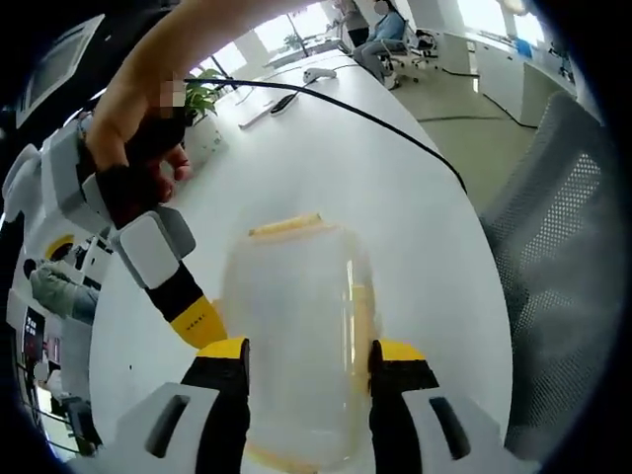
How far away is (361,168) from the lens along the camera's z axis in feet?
0.879

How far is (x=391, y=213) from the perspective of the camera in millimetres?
216

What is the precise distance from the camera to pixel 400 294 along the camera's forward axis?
172 mm

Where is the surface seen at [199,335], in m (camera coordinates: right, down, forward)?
(-0.063, 0.051, 0.096)

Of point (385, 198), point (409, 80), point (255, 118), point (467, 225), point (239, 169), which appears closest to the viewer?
point (467, 225)

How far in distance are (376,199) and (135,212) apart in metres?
0.229

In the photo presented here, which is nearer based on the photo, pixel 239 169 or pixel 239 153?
pixel 239 169

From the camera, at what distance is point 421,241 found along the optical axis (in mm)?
188

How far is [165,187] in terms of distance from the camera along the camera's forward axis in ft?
0.429

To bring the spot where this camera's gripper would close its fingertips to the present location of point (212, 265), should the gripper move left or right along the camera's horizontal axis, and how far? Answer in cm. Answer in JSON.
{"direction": "left", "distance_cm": 14.7}

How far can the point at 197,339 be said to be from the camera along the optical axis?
0.313 feet

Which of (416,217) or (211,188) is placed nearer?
(416,217)

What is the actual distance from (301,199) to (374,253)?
0.129 meters

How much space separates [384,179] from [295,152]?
0.181 meters

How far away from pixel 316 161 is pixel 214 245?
0.208 metres

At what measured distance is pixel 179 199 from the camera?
476 mm

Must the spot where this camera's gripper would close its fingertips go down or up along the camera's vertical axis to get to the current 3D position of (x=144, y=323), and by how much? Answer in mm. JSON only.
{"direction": "down", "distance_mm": 108}

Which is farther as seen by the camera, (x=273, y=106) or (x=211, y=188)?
(x=273, y=106)

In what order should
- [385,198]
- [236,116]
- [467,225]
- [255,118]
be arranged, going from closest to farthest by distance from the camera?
[467,225] < [385,198] < [255,118] < [236,116]

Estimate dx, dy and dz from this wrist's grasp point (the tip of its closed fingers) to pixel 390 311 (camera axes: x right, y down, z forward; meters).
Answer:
(0.070, 0.009, 0.044)

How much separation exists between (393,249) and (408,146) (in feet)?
0.561

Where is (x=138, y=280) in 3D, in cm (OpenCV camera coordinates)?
(-8.0, 1.7, 7.0)

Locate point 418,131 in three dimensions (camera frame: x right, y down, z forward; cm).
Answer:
(16.7, -17.9, 26.9)

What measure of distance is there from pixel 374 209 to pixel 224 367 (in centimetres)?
20.9

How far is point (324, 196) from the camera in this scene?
10.48 inches

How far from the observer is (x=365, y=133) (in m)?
0.308

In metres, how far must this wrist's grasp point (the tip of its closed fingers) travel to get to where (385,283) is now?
0.091
